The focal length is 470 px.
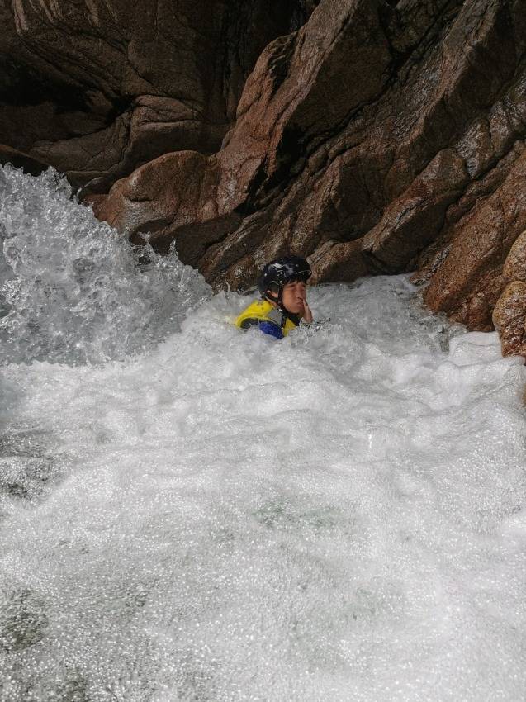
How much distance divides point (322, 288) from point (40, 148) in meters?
5.58

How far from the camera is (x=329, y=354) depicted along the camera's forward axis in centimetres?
439

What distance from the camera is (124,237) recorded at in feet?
20.6

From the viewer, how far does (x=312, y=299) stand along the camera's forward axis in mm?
5883

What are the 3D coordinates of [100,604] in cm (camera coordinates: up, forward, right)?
(-96, 177, -62)

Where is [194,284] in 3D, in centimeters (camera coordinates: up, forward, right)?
(91, 644, -94)

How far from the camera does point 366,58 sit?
543 centimetres

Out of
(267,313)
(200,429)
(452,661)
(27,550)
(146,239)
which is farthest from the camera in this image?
(146,239)

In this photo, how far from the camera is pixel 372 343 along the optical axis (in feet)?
15.2

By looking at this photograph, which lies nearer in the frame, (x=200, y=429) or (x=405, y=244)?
(x=200, y=429)

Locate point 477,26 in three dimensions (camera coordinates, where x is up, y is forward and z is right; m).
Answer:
(3.39, 4.88, 2.24)

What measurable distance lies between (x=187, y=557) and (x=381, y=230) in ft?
15.1

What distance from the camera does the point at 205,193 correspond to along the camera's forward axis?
6.44 metres

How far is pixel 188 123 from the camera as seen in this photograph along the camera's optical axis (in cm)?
745

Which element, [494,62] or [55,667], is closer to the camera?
[55,667]

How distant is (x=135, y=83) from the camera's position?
738cm

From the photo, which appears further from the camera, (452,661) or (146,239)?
(146,239)

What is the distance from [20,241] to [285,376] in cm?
393

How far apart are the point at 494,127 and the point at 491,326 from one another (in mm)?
2284

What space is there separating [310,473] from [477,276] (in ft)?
9.95

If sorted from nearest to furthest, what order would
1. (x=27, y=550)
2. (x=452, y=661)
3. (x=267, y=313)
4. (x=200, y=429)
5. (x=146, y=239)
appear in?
(x=452, y=661)
(x=27, y=550)
(x=200, y=429)
(x=267, y=313)
(x=146, y=239)

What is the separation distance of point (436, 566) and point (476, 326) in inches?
121

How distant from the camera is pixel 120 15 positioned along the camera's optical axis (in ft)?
22.1
